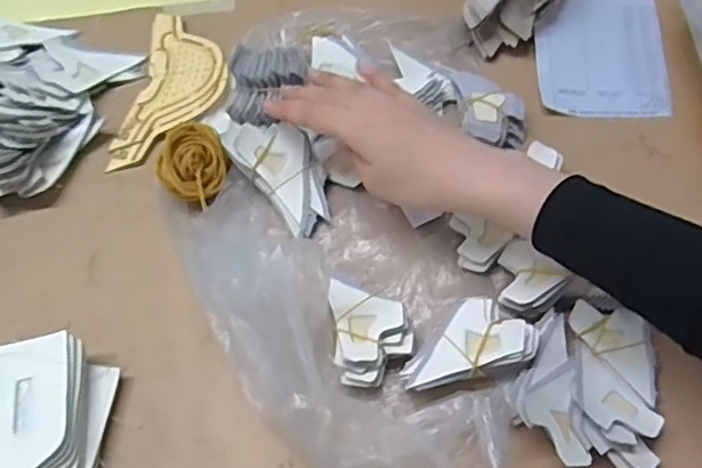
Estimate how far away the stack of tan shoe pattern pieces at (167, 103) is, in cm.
54.0
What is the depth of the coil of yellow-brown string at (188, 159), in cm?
48.8
